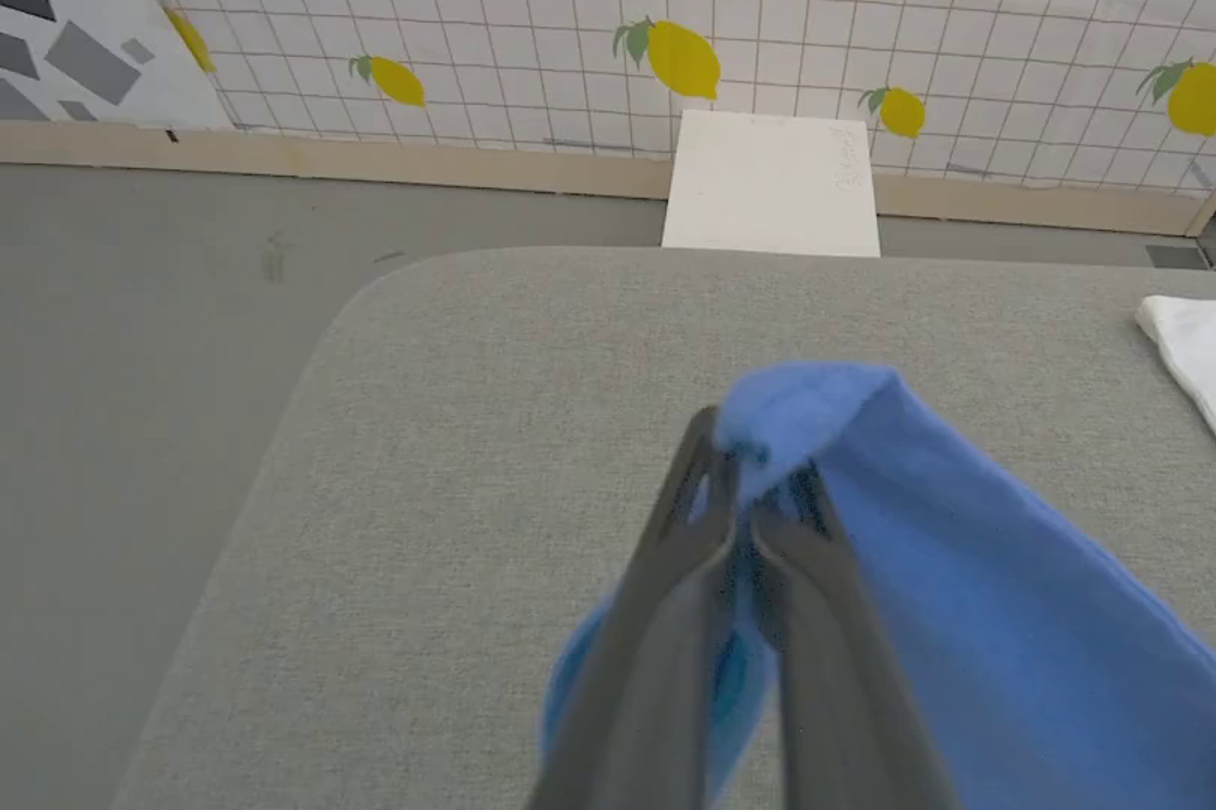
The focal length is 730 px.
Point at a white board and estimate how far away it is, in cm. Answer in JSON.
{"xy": [770, 194], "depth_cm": 79.9}
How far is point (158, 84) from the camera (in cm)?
90.0
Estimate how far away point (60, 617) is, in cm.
65.6
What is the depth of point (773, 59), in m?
0.825
